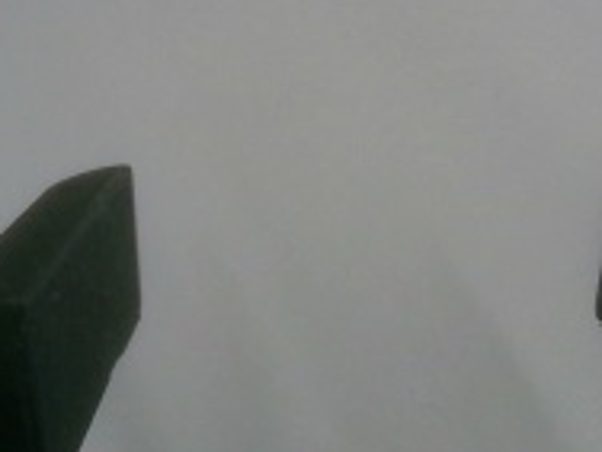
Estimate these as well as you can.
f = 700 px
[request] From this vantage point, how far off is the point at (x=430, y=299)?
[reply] approximately 0.234 m
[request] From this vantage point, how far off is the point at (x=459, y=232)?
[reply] approximately 0.254 m
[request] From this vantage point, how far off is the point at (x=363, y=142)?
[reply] approximately 0.264 m
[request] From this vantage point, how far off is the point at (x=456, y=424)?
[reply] approximately 0.212 m
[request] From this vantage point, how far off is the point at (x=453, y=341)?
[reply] approximately 0.227 m
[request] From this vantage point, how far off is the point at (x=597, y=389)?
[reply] approximately 0.235 m
